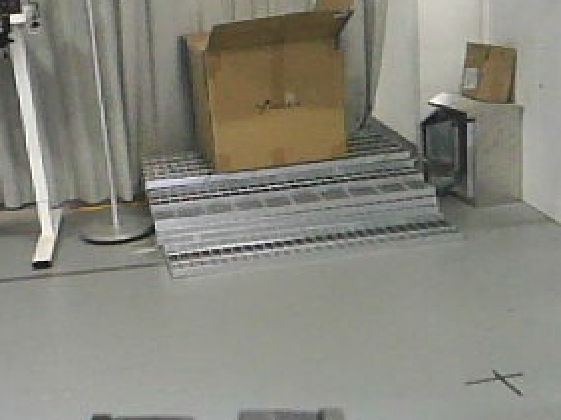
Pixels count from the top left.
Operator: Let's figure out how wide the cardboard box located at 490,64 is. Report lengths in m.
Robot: I'd estimate 0.20m.
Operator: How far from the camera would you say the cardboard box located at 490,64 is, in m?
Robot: It's about 3.57m away.
